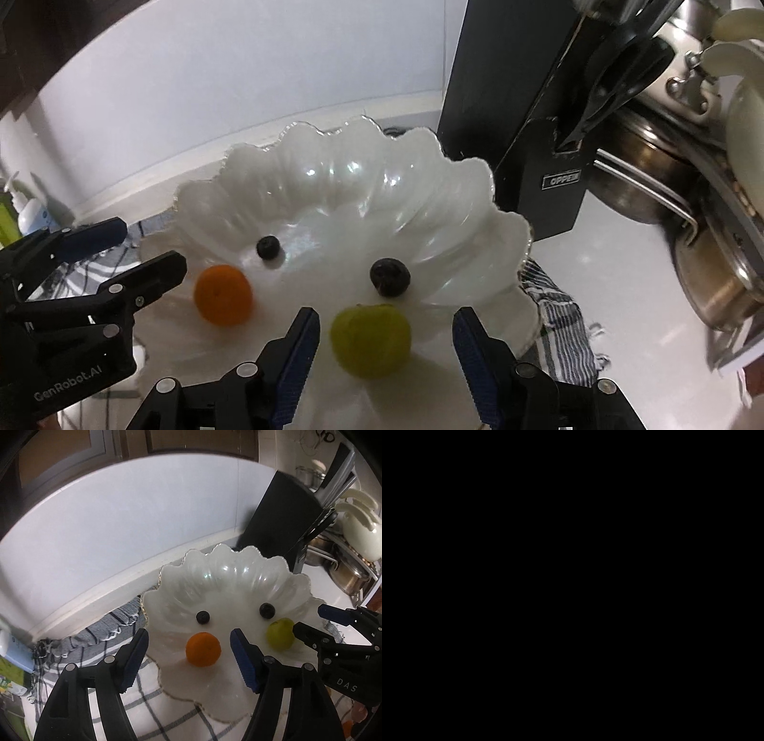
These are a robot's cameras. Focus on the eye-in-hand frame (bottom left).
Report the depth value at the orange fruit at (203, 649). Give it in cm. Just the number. 16.7
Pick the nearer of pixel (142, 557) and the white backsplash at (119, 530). white backsplash at (119, 530)
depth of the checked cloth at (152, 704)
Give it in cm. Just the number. 15.6
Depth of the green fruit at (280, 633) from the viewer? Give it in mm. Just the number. 169
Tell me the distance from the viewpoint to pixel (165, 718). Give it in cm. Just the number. 14.3
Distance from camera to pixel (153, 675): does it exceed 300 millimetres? no
